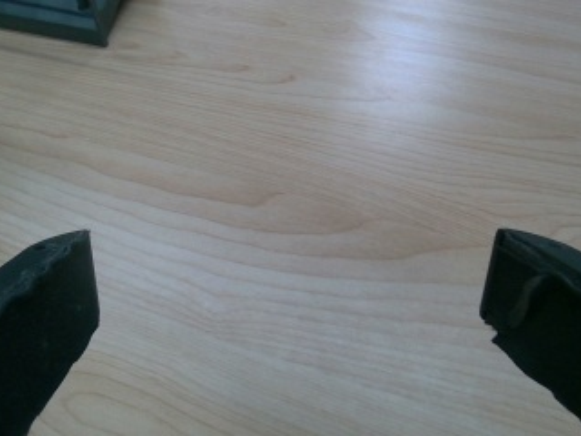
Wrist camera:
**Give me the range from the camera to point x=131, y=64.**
Approx. 0.267 m

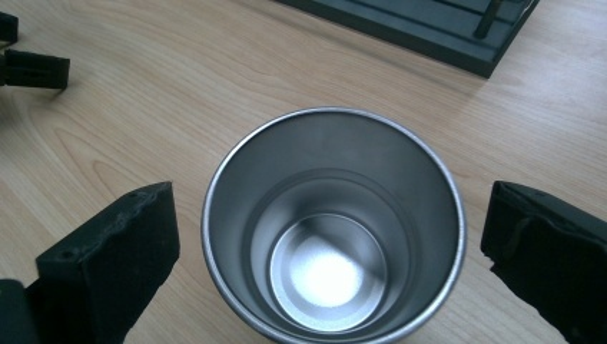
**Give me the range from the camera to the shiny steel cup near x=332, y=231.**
Approx. 0.173 m

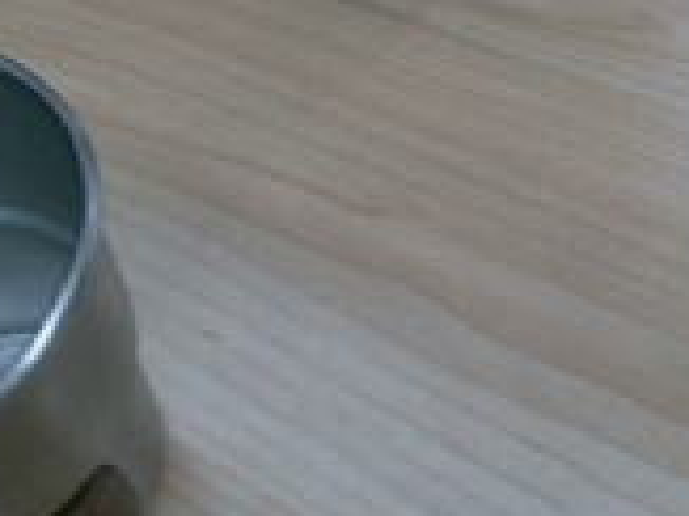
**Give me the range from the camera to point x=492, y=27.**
Approx. 0.260 m

